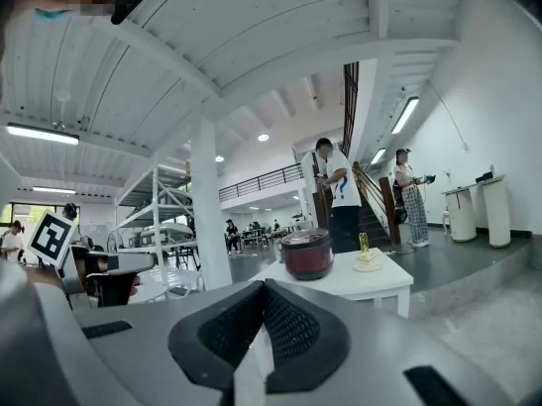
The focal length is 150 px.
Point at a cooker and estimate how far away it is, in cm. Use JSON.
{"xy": [306, 254], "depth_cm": 66.1}
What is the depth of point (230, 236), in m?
5.417
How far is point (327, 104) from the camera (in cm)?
621.5
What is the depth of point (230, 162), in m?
8.694
